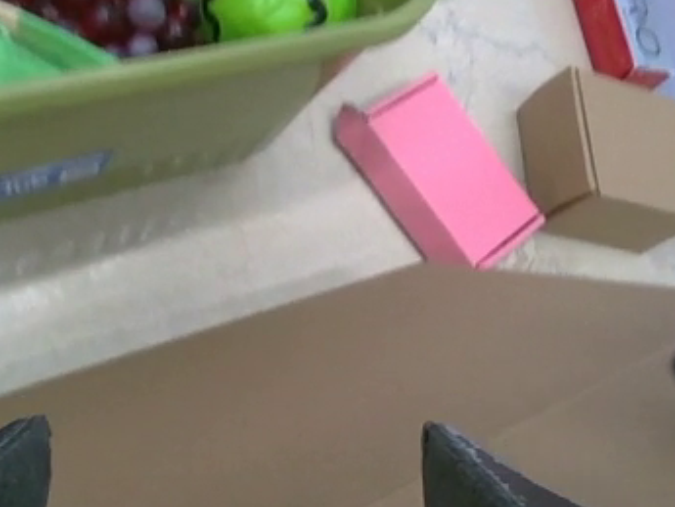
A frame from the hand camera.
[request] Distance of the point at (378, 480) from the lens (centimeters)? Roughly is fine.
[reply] 20 centimeters.
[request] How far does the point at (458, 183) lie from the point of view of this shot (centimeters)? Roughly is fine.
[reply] 52 centimeters.
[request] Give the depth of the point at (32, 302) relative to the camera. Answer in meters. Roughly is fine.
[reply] 0.38 meters.
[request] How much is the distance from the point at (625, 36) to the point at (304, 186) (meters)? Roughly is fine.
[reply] 0.33 meters.
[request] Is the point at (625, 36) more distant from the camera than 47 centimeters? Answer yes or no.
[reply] Yes.
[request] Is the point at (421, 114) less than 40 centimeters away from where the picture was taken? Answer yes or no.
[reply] No.
